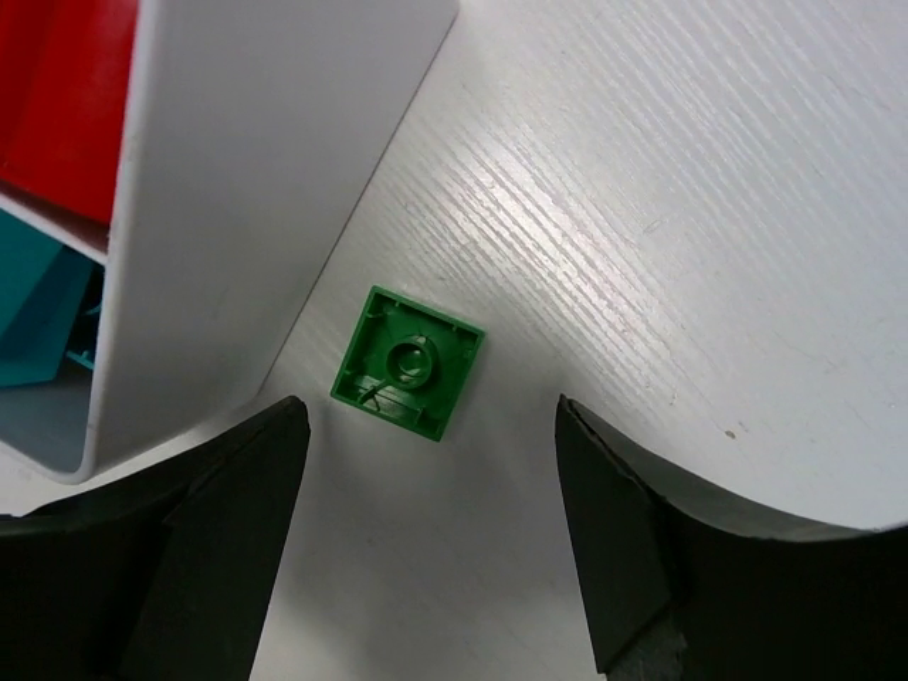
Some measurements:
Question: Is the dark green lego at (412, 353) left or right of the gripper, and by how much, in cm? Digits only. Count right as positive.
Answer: -0.5

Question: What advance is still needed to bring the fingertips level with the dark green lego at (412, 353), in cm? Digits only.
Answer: 1.2

